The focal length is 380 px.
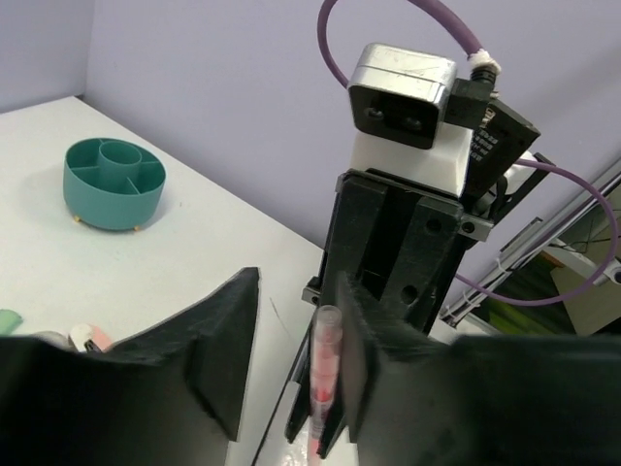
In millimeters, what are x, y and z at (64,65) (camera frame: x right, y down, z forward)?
(-513, -357, 786)

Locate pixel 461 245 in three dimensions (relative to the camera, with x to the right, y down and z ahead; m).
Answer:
(0.078, 0.004, 0.198)

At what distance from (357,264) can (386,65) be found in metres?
0.09

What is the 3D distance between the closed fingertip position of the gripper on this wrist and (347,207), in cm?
5.2

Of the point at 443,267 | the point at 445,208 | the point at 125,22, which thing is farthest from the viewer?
the point at 125,22

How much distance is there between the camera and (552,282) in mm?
3527

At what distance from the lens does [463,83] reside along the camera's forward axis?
6.19 inches

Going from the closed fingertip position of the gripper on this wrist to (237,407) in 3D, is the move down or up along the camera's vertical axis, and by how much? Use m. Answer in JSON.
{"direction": "down", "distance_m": 0.034}

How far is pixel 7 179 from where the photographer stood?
608 millimetres

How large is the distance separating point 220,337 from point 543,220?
79.2 cm

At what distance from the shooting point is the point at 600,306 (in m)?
2.98

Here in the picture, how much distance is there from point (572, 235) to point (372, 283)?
30.36 inches

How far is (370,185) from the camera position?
182mm

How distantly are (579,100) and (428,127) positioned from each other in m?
0.61

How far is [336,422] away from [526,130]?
18.9cm

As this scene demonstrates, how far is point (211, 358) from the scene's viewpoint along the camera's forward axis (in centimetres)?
8.1

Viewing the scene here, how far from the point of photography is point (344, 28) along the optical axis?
664 mm

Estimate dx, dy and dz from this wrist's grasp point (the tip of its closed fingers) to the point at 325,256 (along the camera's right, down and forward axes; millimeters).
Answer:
(14, -6, 51)

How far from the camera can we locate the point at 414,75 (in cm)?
15.4

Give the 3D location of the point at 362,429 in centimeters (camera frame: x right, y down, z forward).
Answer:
(0.9, 3.5, 6.8)

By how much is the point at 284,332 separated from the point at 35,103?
0.69 m

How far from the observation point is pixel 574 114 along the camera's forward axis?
0.62 m

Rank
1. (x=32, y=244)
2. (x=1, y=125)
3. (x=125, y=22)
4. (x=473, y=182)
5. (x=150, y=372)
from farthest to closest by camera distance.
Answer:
(x=125, y=22) > (x=1, y=125) > (x=32, y=244) > (x=473, y=182) > (x=150, y=372)

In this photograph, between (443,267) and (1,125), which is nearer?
(443,267)

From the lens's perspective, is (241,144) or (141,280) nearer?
(141,280)

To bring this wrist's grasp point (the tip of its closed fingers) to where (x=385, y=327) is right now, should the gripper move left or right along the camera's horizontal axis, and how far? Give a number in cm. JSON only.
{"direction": "right", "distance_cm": 2.3}

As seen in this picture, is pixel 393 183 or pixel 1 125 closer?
pixel 393 183
